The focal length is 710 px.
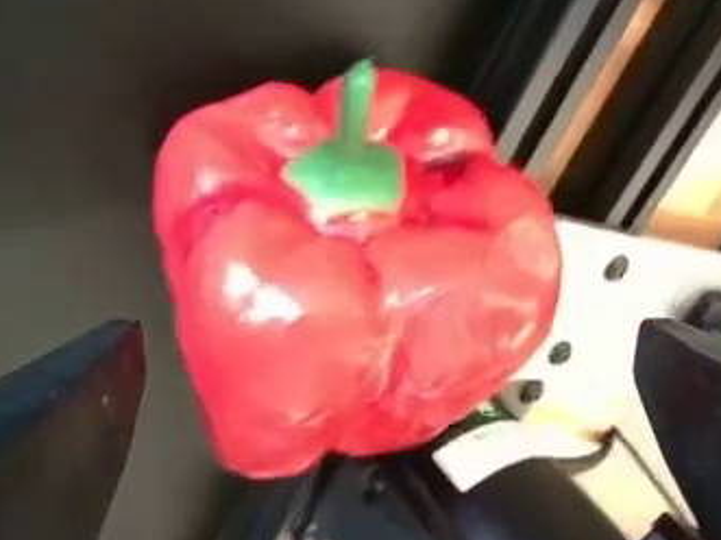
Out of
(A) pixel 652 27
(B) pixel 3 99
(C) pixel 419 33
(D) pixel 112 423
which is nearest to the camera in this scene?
(D) pixel 112 423

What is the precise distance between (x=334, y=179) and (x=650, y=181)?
116 mm

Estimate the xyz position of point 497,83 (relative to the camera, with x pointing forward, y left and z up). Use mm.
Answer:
(154, -30, 41)

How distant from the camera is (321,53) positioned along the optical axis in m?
0.138

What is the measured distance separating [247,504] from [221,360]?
0.113 metres

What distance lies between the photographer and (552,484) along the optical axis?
0.167 m

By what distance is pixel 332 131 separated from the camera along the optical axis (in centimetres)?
11.5

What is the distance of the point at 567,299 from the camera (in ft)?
0.614

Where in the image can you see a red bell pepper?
(353, 292)

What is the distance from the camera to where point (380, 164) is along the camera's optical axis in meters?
0.111

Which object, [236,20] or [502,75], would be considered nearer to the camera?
[236,20]

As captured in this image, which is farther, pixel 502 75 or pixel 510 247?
pixel 502 75

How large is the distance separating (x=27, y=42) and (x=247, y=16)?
0.124ft

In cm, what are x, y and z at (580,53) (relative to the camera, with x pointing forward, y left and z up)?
(15.3, -4.8, 4.7)

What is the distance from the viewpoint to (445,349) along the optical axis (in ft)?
0.373

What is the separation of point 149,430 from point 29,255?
2.38 inches

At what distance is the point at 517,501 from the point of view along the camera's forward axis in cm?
16.4

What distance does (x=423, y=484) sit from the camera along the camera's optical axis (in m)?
0.168
